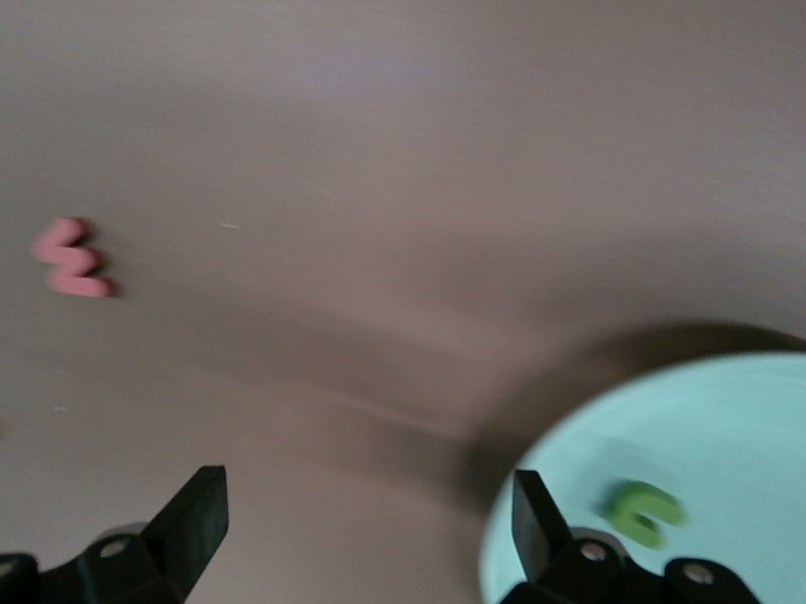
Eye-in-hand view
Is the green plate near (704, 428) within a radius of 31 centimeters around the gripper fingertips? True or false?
True
